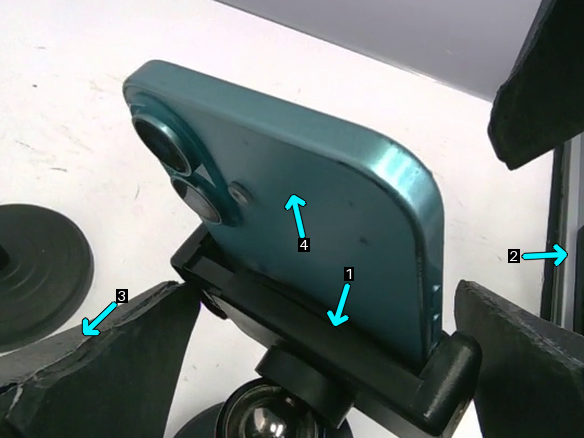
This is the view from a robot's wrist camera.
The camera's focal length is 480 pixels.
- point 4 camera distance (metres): 0.087
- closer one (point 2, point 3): point 3
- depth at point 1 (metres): 0.117
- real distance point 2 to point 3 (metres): 0.428
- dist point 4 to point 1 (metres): 0.043
